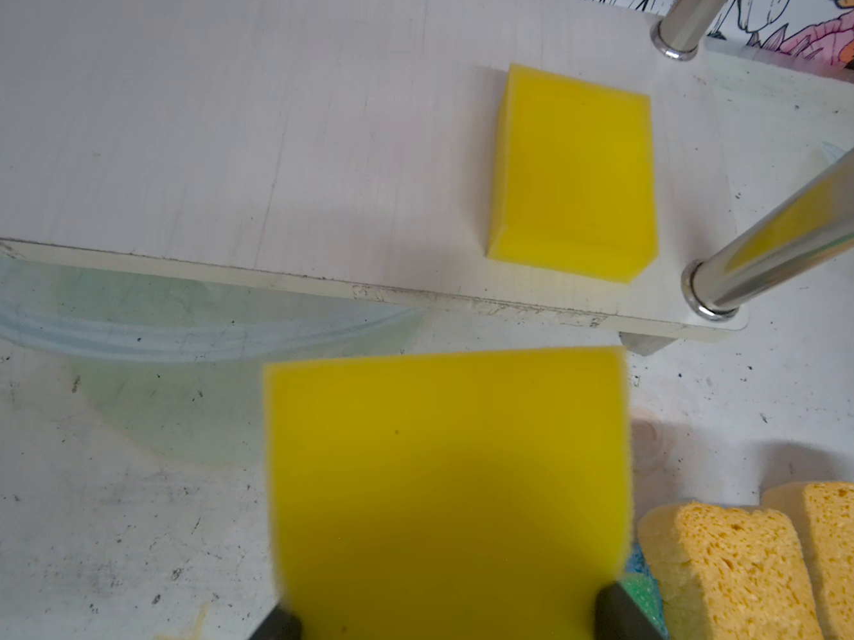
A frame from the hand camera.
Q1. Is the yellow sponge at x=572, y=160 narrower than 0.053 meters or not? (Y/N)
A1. N.

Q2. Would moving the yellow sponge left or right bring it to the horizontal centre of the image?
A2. Left.

